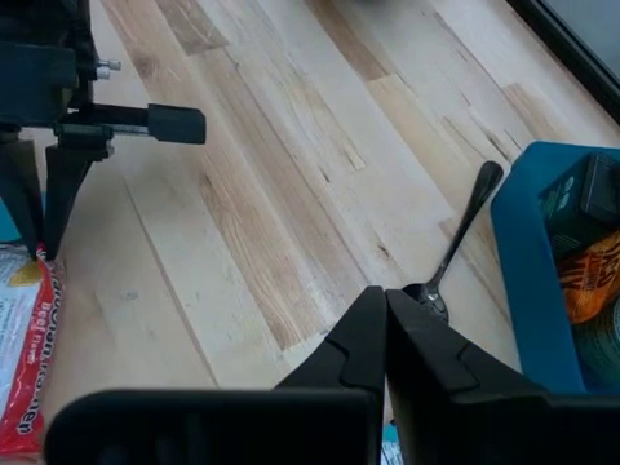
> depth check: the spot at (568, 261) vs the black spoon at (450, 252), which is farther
black spoon at (450, 252)
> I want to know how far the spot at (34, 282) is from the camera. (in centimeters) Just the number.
25.3
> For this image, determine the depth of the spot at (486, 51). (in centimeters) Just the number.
42.5
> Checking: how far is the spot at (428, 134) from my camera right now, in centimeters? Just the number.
37.0
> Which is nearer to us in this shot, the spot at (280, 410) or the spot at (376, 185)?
spot at (280, 410)
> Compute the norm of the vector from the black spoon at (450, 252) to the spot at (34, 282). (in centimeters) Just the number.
27.6
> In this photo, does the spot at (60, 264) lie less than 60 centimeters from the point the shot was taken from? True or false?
True
